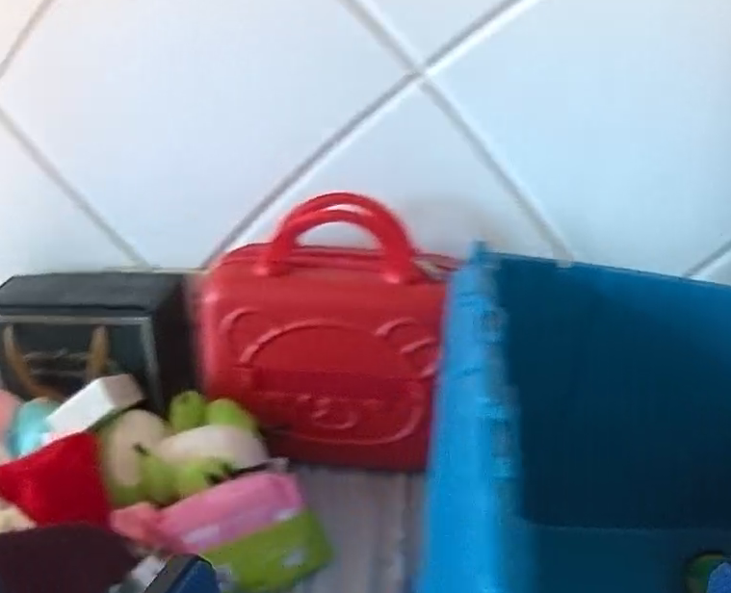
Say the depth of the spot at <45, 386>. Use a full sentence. Measured from the camera, the spot at <45, 386> is 29.6 inches away.
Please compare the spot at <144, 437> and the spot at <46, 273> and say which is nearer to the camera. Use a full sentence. In the depth comparison of the spot at <144, 437> and the spot at <46, 273>, the closer one is the spot at <144, 437>.
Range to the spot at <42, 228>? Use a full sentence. The distance between the lens and the spot at <42, 228> is 30.6 inches.
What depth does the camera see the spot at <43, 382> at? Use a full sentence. The distance from the camera to the spot at <43, 382> is 29.5 inches.
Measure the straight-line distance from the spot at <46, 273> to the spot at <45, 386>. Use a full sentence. The vector from the spot at <46, 273> to the spot at <45, 386> has a length of 6.6 inches.
